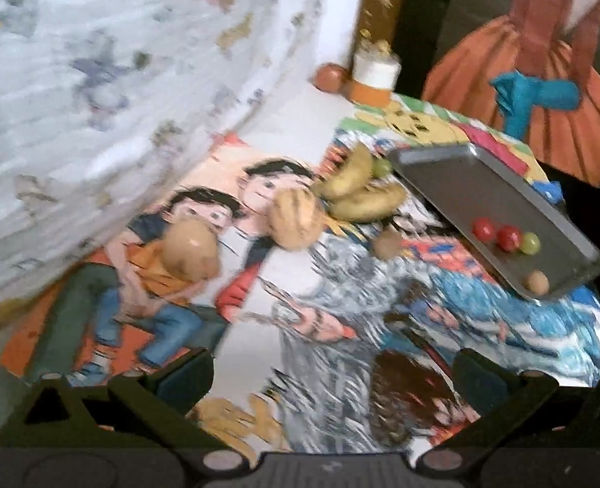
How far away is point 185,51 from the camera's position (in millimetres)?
274

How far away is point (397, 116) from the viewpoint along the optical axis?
64.2 cm

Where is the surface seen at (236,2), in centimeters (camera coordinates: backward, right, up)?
(-30.7, -6.7, 23.5)

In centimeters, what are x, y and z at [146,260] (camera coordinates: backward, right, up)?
(-29.2, -12.7, -1.2)

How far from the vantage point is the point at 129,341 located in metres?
0.233

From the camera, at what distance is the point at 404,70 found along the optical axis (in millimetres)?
862

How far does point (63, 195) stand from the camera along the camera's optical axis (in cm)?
21.2

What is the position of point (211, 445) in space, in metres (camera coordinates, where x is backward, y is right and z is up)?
(-0.062, -0.018, -0.038)

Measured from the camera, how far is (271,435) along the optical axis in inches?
7.70

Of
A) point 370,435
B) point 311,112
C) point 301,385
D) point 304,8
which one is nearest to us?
point 370,435

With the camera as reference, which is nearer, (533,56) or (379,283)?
(379,283)

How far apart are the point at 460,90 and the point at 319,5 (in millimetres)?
496

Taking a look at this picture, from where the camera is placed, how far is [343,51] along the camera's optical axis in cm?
68.8

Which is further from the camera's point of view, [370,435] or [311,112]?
[311,112]

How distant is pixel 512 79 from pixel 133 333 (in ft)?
3.125

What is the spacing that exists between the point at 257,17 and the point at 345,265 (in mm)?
287

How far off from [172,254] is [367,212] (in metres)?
0.188

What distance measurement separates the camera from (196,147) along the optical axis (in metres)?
0.363

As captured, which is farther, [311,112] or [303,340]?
[311,112]

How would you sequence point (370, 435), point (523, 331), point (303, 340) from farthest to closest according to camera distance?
point (523, 331)
point (303, 340)
point (370, 435)

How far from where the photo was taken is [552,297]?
12.02 inches

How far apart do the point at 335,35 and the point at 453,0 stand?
0.331 m

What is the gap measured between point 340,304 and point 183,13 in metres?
0.265
